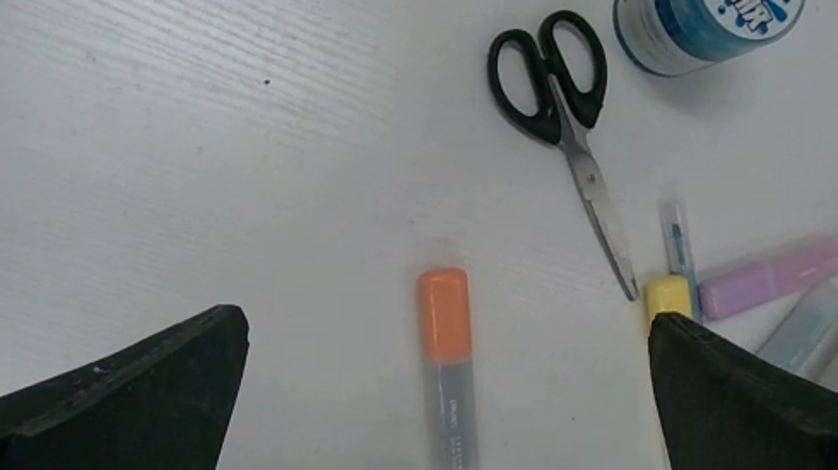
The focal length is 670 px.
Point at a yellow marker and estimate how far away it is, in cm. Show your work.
Location: (667, 294)
Edges: (647, 305), (689, 293)
Size in pixels = √((689 − 647)² + (305 − 293)²) = 44 px
Actual size ≈ 2.4 cm
Depth = focal length × actual size ÷ size in pixels = 670 × 2.4 ÷ 44 = 36.5 cm
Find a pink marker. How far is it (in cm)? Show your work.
Location: (780, 270)
Edges: (773, 250), (789, 293)
Size in pixels = √((789 − 773)² + (293 − 250)²) = 46 px
Actual size ≈ 2.7 cm
Depth = focal length × actual size ÷ size in pixels = 670 × 2.7 ÷ 46 = 39.3 cm
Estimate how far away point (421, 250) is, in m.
0.333
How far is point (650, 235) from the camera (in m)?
0.370
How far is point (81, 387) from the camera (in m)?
0.095
